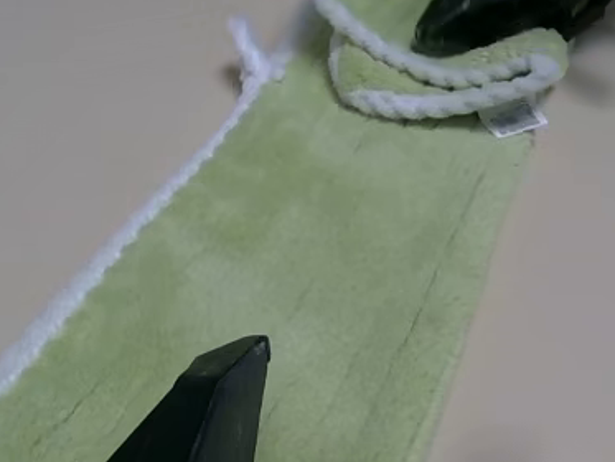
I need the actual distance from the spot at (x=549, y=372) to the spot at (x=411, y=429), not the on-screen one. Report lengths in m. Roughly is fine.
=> Approximately 0.05 m.
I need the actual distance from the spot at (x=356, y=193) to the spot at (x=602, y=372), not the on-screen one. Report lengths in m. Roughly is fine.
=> Approximately 0.11 m.
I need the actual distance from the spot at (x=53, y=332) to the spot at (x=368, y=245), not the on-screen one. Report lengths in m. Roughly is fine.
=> Approximately 0.11 m.
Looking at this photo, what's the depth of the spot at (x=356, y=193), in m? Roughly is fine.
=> Approximately 0.26 m.
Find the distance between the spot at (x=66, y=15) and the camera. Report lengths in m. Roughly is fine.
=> Approximately 0.38 m.
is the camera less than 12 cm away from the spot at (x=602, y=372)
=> No.
